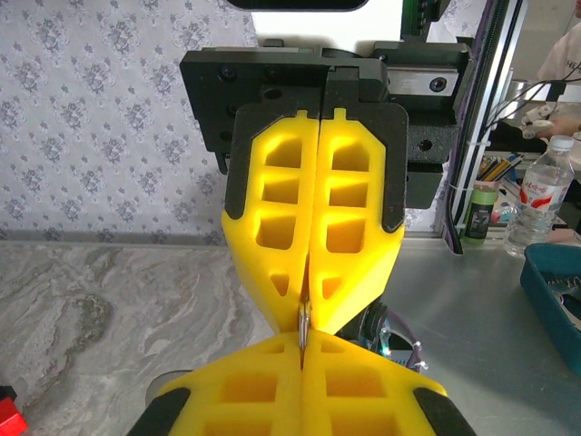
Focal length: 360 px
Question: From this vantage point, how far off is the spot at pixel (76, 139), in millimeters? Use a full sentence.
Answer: Looking through the camera, the spot at pixel (76, 139) is about 658 millimeters away.

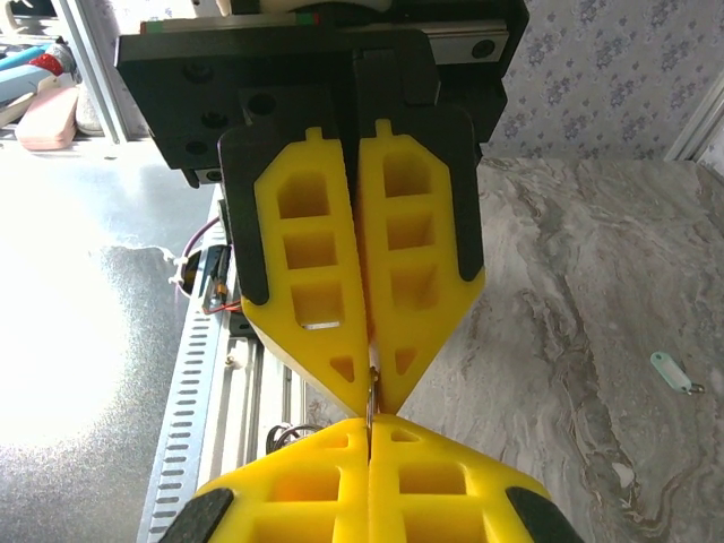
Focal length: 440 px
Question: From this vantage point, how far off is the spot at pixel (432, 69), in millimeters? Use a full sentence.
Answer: Looking through the camera, the spot at pixel (432, 69) is about 100 millimeters away.

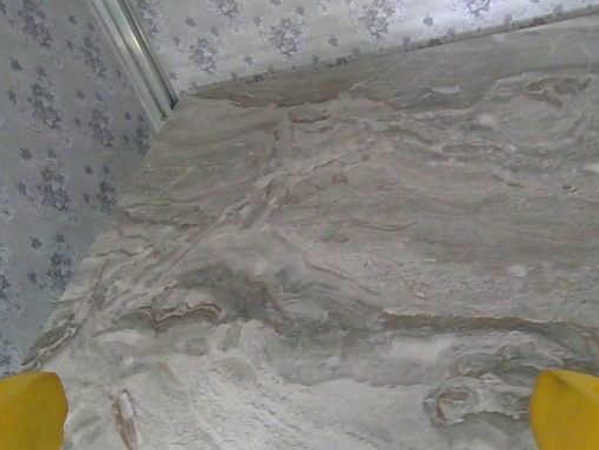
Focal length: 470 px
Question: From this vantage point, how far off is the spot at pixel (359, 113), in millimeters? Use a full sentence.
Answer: Looking through the camera, the spot at pixel (359, 113) is about 475 millimeters away.

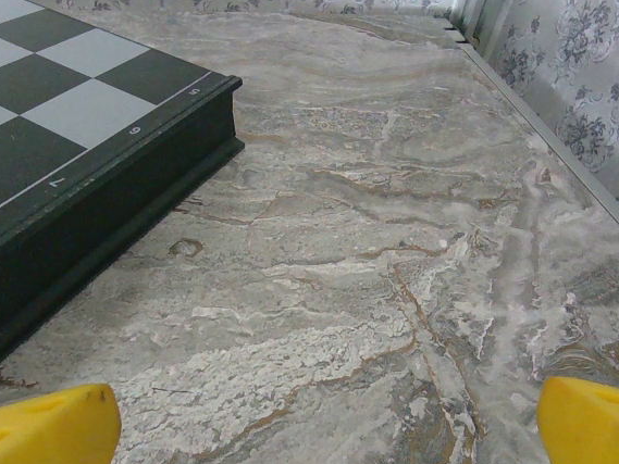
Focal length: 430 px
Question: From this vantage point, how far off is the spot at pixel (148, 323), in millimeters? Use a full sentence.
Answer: Looking through the camera, the spot at pixel (148, 323) is about 169 millimeters away.

